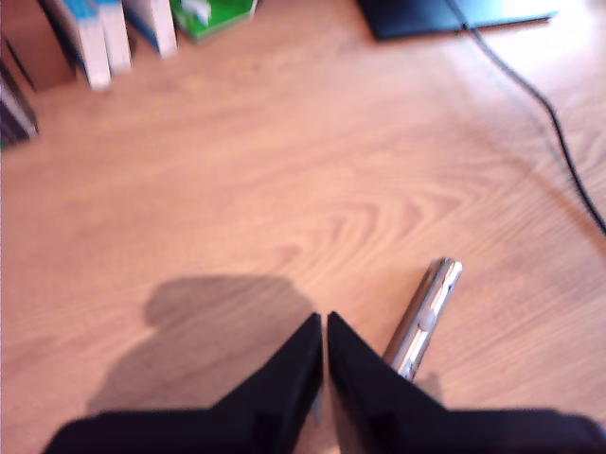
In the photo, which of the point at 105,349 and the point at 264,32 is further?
the point at 264,32

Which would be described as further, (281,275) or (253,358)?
(281,275)

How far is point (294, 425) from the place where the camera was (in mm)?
86

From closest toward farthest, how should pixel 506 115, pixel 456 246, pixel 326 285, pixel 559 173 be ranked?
pixel 326 285 → pixel 456 246 → pixel 559 173 → pixel 506 115

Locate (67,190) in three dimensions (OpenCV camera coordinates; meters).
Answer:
(-0.162, -0.030, 0.284)

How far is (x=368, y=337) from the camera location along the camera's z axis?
0.255m

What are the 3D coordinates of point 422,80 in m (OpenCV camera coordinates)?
(0.090, -0.129, 0.356)

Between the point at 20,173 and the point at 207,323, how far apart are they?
16.7 cm

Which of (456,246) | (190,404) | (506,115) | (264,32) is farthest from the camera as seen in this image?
(264,32)

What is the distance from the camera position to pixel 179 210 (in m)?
0.284

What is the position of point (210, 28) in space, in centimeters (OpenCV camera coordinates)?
(-8.5, -17.1, 35.5)

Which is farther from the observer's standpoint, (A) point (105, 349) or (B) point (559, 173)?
(B) point (559, 173)

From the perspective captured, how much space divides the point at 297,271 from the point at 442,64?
0.750 ft

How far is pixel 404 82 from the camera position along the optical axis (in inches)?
13.92

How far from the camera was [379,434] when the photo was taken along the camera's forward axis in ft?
0.219

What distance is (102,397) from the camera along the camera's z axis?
22.8 centimetres

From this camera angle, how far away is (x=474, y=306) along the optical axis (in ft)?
0.885

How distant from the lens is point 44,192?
282mm

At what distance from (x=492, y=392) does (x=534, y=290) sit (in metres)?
0.075

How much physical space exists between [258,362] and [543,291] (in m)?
0.187

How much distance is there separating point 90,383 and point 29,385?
31 mm

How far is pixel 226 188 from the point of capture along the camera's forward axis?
0.966 ft

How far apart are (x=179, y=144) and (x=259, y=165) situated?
2.38 inches
